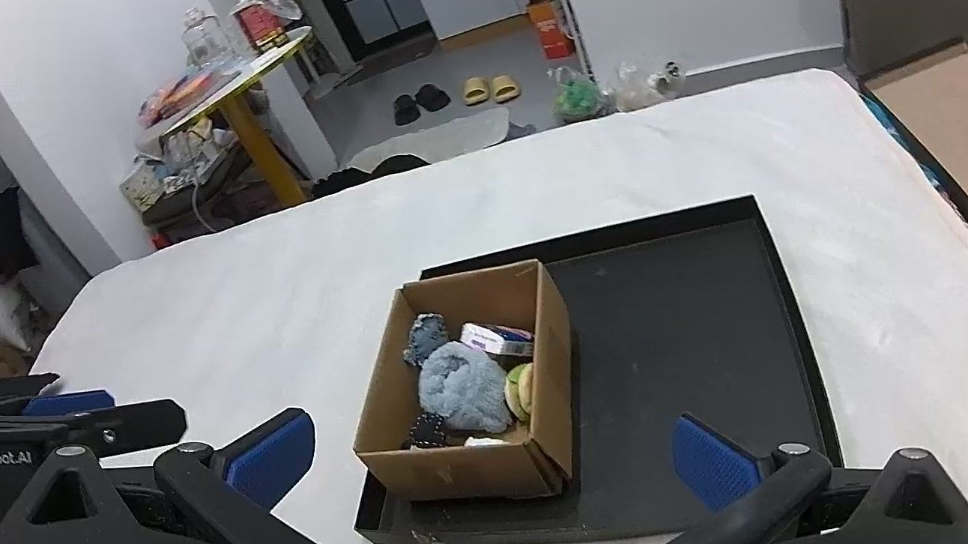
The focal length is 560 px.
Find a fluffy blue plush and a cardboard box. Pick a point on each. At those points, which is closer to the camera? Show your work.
Fluffy blue plush: at (461, 385), depth ≈ 48.0 cm
Cardboard box: at (520, 297), depth ≈ 54.7 cm
Depths: 48.0 < 54.7
Answer: fluffy blue plush
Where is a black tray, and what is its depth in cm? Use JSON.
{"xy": [682, 307], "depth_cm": 53.7}
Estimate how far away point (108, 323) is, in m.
1.05
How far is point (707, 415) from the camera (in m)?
0.45
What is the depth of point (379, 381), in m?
0.49
